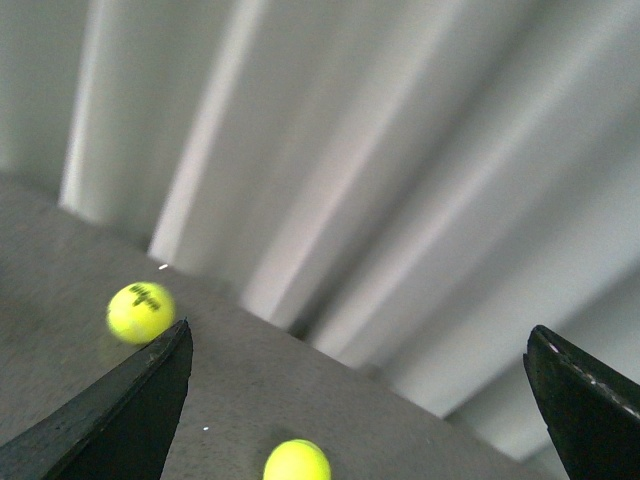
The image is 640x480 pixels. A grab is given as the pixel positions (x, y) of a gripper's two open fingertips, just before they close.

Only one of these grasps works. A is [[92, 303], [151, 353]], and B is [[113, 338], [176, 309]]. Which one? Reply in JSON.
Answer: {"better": "B", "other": "slips"}

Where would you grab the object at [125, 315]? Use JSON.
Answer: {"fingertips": [[99, 305], [178, 326]]}

